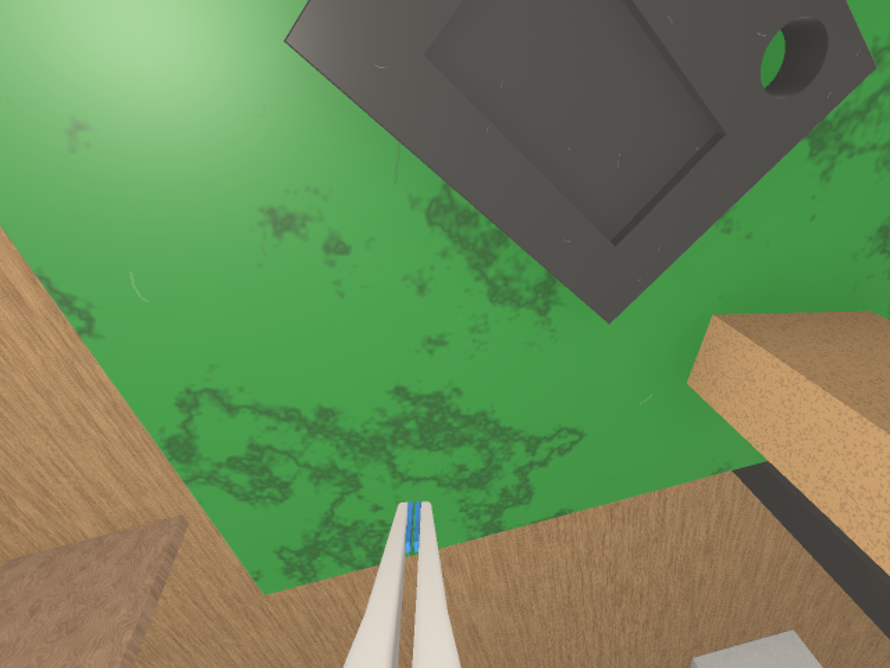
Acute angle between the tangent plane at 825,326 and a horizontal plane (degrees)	90 degrees
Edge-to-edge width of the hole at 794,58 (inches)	0.9 inches
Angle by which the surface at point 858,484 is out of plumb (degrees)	0 degrees
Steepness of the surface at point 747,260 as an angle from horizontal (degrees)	0 degrees
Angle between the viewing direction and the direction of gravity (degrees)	31 degrees
